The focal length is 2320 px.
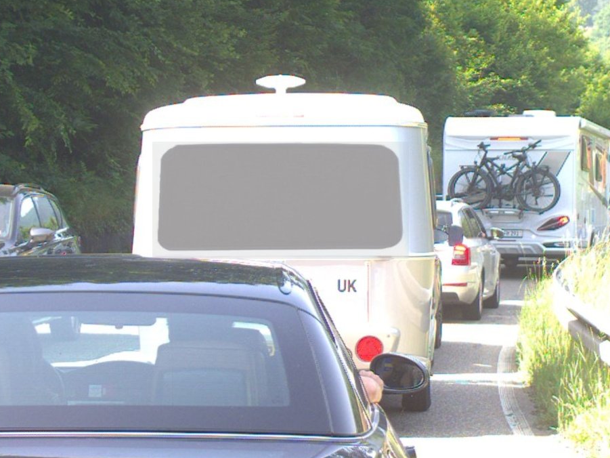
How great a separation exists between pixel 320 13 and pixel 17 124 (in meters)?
15.9

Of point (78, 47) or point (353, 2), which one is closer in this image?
point (78, 47)

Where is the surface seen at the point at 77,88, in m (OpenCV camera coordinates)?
(-3.80, -2.33, 38.75)

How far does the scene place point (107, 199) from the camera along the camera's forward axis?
40.7 meters

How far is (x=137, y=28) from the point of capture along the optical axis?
41870 millimetres

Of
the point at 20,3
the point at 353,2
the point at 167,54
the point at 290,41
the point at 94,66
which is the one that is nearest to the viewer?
the point at 20,3

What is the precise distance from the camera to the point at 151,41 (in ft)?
127

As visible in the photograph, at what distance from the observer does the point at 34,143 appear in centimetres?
3931

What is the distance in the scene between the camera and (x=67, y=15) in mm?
40101

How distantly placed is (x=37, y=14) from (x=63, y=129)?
10.9 feet

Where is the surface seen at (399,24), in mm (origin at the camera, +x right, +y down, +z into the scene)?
(2670, -5750, 65722)

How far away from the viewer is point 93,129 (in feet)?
124

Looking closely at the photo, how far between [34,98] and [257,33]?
8.47 meters

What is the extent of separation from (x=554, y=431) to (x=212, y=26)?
28.1 m

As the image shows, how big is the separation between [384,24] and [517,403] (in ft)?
159

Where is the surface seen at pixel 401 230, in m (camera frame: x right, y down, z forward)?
(0.61, 0.01, 14.61)

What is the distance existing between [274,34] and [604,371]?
3343 centimetres

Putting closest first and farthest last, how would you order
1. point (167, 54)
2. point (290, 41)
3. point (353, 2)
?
point (167, 54)
point (290, 41)
point (353, 2)

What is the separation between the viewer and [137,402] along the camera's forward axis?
7423mm

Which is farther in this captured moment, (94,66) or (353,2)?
(353,2)

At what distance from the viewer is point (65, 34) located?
128 feet

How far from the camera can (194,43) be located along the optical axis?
4165 centimetres

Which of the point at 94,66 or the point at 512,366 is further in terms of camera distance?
the point at 94,66
